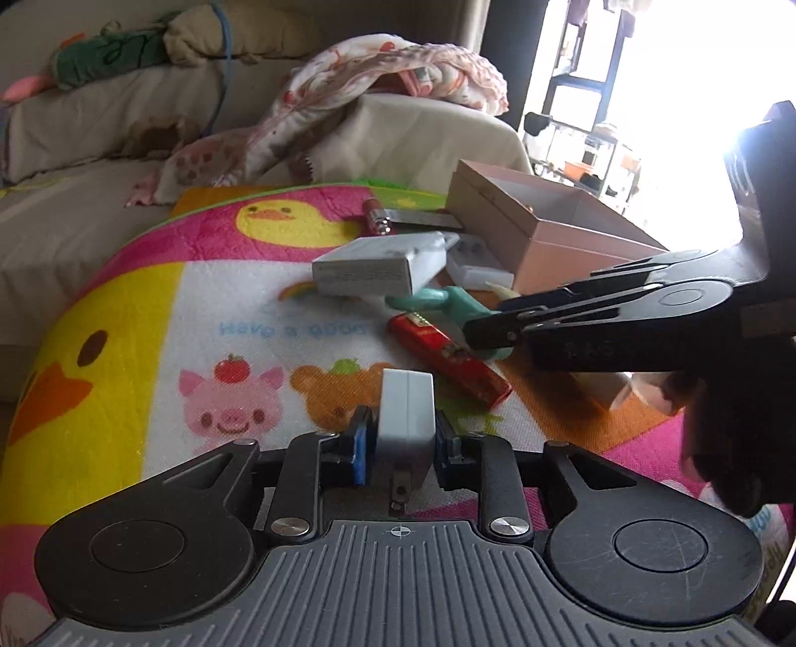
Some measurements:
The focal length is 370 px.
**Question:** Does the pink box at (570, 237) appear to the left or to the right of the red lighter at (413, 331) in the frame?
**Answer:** right

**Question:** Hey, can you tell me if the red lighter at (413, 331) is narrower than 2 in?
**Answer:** yes

